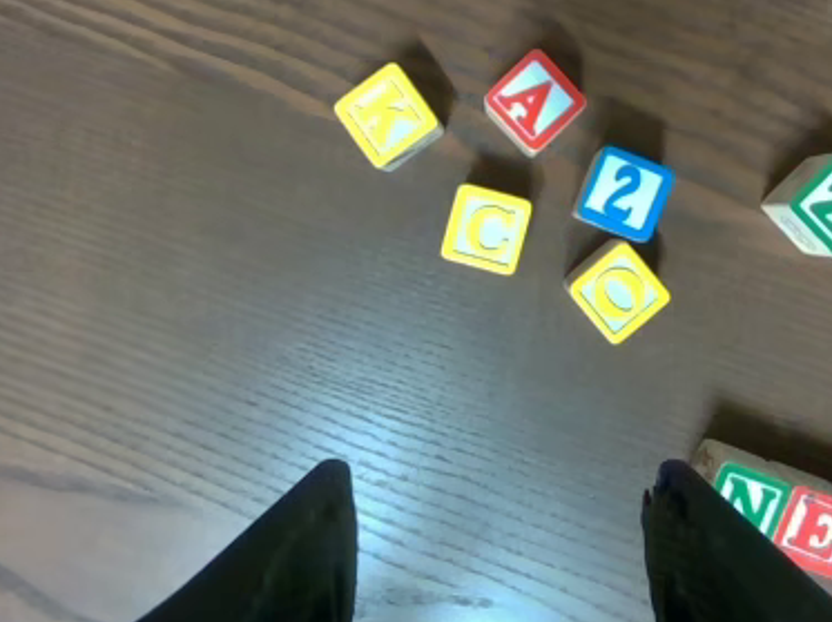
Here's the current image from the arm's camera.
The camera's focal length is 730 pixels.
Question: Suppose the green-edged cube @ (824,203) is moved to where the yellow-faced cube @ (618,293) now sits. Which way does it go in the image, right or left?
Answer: Left.

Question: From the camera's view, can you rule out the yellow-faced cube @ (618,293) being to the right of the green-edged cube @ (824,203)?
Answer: Yes.

